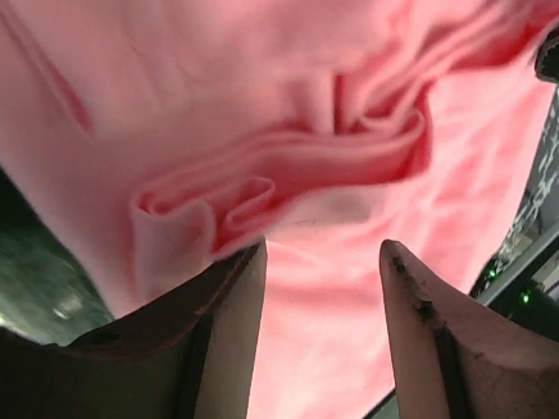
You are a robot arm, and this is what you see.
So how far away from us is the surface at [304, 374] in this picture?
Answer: 19.2 cm
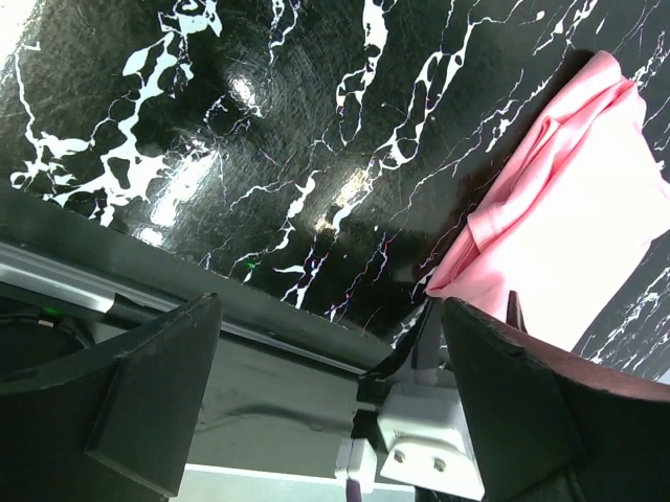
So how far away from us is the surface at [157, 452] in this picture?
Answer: 10.1 cm
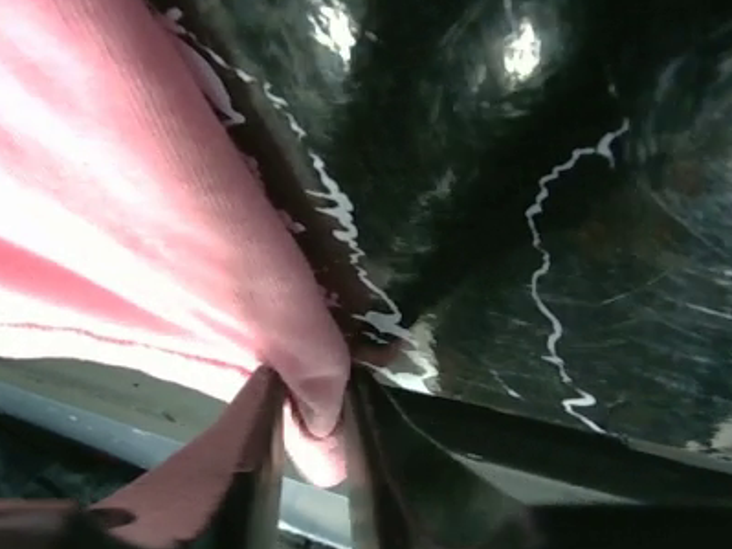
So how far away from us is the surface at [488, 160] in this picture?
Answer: 7.5 cm
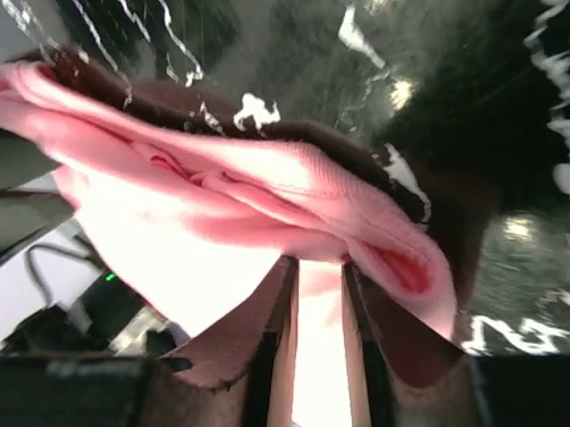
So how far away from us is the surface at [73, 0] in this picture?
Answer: 15.0 cm
